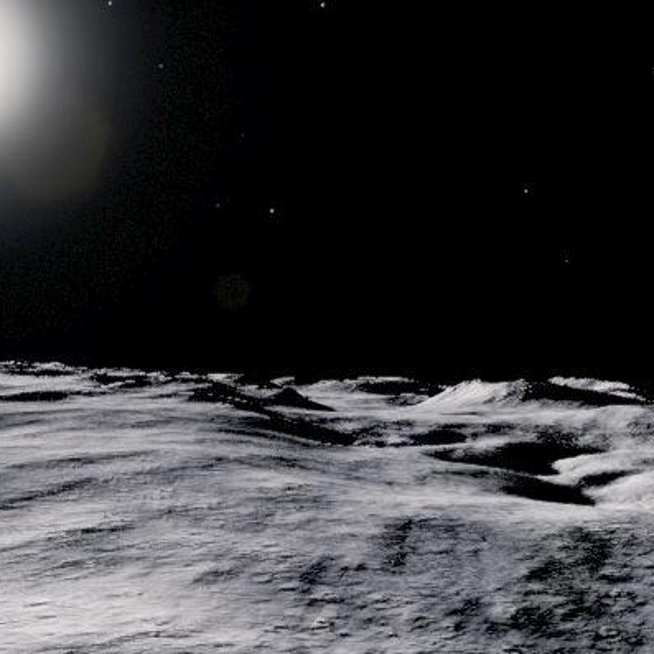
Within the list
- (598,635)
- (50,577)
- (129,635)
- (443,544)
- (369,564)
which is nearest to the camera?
(129,635)

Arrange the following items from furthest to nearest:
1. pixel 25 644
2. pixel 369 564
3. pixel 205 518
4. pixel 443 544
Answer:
pixel 205 518 → pixel 443 544 → pixel 369 564 → pixel 25 644

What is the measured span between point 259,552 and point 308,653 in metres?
17.6

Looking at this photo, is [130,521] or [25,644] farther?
[130,521]

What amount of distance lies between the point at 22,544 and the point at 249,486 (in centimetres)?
2901

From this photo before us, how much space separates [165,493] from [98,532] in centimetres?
1531

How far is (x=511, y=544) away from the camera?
167 ft

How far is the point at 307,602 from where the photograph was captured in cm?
3482

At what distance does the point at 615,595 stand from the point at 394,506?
26.8 meters

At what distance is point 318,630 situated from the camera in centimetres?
3072

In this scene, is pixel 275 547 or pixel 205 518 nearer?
pixel 275 547

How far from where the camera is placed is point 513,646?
31.7 metres

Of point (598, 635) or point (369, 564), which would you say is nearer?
point (598, 635)

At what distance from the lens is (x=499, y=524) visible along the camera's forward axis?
5743 cm

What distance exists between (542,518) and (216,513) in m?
38.0

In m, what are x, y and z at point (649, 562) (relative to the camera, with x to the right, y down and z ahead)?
(29.57, 22.17, 48.26)

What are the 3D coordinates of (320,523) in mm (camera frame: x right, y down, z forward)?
(-807, 20990, 53774)

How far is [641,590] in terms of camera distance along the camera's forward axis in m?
42.0

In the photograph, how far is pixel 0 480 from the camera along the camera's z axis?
69.4m

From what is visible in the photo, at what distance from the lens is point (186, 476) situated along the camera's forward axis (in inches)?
2878

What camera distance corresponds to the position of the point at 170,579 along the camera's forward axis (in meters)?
37.1

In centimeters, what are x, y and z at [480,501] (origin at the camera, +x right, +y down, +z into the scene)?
(2288, 2712, 7870)

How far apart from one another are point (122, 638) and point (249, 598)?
10.1 meters
